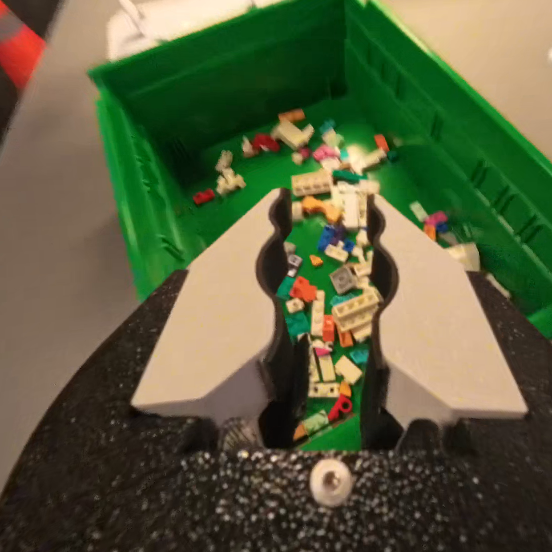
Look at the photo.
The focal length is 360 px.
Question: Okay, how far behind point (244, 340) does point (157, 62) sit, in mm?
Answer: 185

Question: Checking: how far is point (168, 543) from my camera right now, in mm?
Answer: 51

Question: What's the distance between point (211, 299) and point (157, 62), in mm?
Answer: 250

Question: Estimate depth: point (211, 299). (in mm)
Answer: 89

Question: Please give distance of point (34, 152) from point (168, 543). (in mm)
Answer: 436

